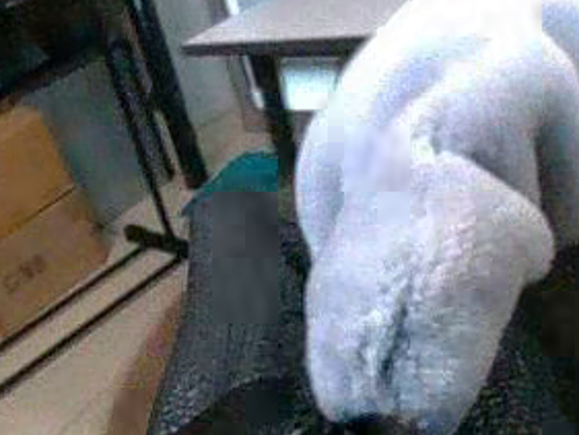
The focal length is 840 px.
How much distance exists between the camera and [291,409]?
6.4cm

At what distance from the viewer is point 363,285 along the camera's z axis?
61 mm

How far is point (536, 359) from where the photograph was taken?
0.070 m

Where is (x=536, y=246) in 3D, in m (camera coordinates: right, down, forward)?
(0.018, 0.002, 0.063)

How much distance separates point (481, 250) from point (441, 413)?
1.2cm

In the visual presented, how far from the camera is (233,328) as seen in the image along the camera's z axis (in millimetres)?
71

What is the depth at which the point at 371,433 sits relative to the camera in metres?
0.062

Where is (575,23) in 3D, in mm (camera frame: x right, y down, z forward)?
(29, -19, 82)

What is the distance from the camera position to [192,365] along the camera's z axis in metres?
0.070

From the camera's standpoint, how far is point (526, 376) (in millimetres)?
68

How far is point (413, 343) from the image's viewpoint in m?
0.059

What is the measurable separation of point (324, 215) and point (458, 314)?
0.020m

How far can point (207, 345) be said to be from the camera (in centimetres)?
7.1

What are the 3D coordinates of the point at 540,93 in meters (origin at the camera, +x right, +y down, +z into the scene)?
(0.022, -0.011, 0.071)
